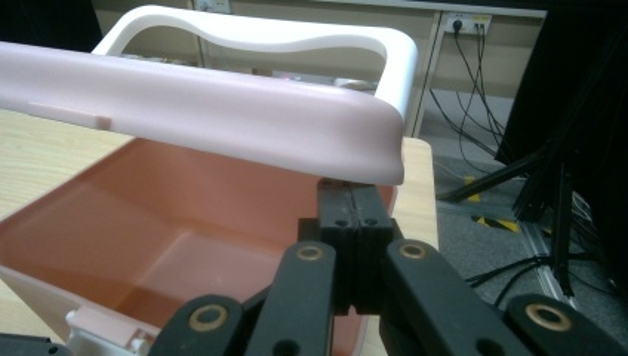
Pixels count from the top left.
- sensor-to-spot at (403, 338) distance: 67 mm
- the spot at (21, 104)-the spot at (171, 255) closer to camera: the spot at (21, 104)
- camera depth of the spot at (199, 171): 300 mm
